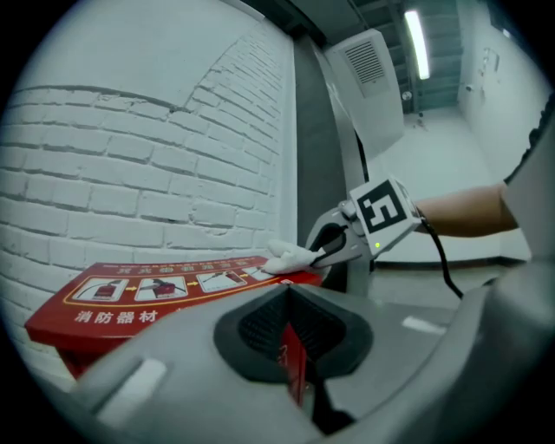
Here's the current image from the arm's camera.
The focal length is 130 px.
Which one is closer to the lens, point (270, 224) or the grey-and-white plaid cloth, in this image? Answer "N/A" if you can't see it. N/A
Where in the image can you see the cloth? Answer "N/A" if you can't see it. (285, 256)
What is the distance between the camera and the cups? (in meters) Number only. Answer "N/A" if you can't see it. N/A
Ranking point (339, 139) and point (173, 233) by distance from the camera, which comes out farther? point (339, 139)
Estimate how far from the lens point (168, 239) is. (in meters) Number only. 0.249
